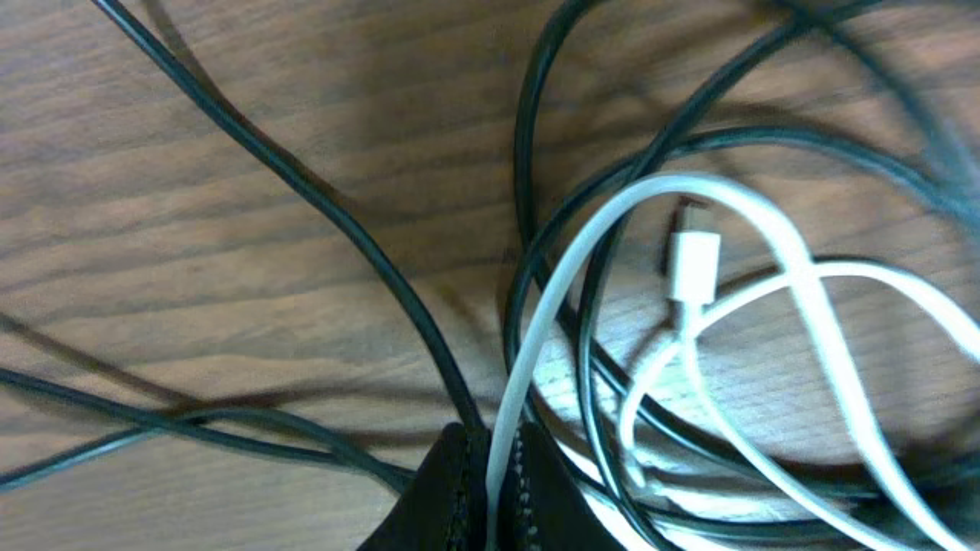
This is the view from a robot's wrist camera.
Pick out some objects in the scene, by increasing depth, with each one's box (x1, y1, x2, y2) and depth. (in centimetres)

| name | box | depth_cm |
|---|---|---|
| black cable | [504, 126, 980, 543] | 11.7 |
| black cable | [504, 2, 951, 497] | 12.8 |
| black cable | [0, 367, 410, 493] | 14.3 |

